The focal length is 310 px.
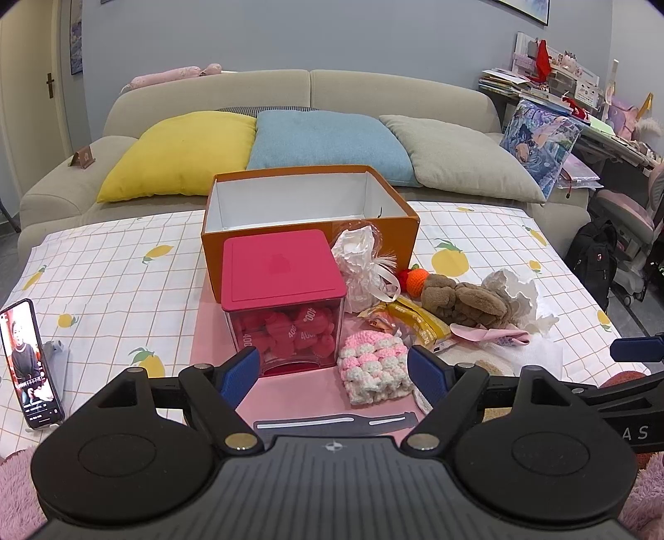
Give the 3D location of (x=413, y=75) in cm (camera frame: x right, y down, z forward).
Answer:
(41.7, -105.1, 132.6)

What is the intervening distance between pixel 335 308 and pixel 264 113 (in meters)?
0.83

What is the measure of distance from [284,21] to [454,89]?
90.3 cm

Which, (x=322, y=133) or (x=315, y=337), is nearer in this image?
(x=315, y=337)

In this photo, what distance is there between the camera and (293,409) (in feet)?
1.04

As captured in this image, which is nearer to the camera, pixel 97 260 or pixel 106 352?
pixel 106 352

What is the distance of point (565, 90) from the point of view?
1.18 metres

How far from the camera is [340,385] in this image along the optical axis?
34.6 centimetres

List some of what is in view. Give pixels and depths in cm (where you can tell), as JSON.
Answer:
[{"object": "empty orange box", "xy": [309, 200], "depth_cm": 57.3}, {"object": "brown plush toy", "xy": [465, 301], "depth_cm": 36.1}, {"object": "phone", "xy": [29, 366]}, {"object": "white gauze pouch", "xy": [361, 266], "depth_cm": 37.5}, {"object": "red-lidded clear container", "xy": [284, 299]}]

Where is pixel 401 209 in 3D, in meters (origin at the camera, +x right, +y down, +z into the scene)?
(0.105, -0.105, 0.467)

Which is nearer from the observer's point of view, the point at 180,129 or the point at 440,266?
the point at 440,266

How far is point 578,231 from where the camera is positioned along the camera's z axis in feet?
2.91

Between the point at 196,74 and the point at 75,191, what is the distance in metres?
0.85

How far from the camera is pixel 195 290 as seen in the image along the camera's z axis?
17.73 inches

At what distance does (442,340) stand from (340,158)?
1.652ft

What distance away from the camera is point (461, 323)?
0.40 metres

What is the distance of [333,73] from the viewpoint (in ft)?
3.88

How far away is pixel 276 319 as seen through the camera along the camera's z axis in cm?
29.6
